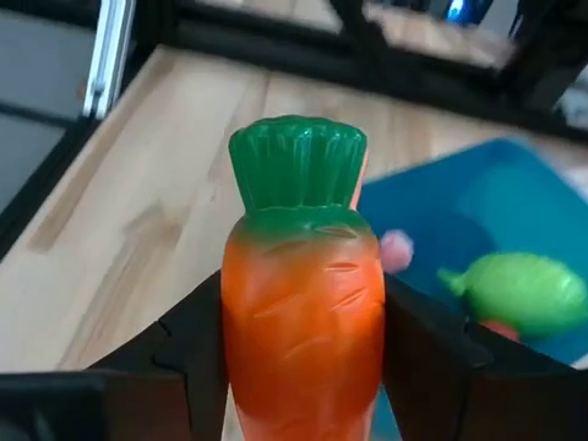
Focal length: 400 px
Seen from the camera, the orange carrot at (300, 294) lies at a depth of 0.079 m.
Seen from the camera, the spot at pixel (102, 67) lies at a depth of 0.311 m.
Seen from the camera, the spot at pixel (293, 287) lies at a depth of 0.079 m.
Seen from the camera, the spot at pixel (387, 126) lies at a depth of 0.362 m.
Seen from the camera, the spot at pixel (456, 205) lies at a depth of 0.307 m.
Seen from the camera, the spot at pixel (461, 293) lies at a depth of 0.240 m.
